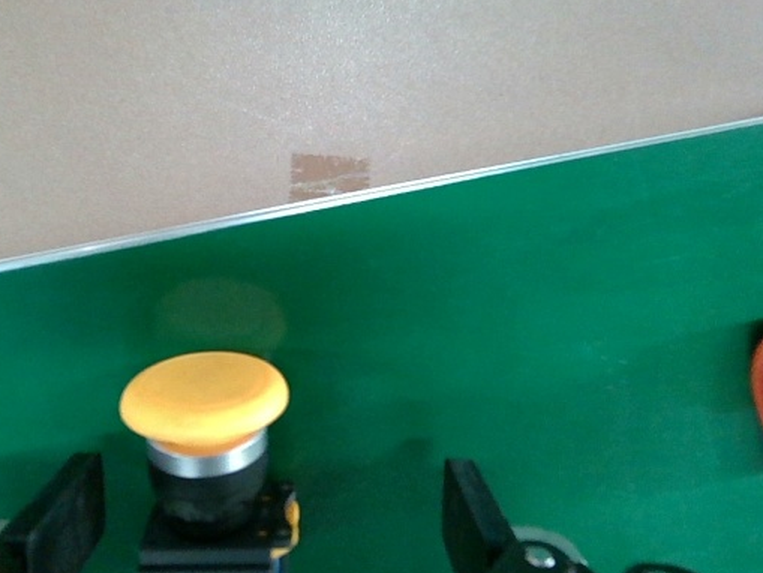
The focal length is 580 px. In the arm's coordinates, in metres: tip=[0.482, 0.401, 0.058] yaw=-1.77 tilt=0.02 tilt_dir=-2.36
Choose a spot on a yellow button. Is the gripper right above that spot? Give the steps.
Yellow button: at (207, 438)
Spot straight below the gripper: (279, 472)
Offset right in the picture ≈ -0.015 m
Offset up in the picture ≈ 0.024 m
Picture right, in the arm's axes = (cos(yaw), sin(yaw)) = (cos(-1.77), sin(-1.77)) = (-0.198, -0.980)
Picture up, in the arm's axes = (-sin(yaw), cos(yaw)) = (0.980, -0.198)
Move = offset right * picture right + offset up * picture up = -0.015 * (-0.198, -0.980) + 0.024 * (0.980, -0.198) = (0.026, 0.010) m
Goal = tip + move = (0.482, 0.401) + (0.026, 0.010) = (0.508, 0.411) m
Distance to move = sqrt(0.026^2 + 0.010^2) = 0.028 m
Lined up (within 0.02 m)? 0.028 >= 0.02, so no
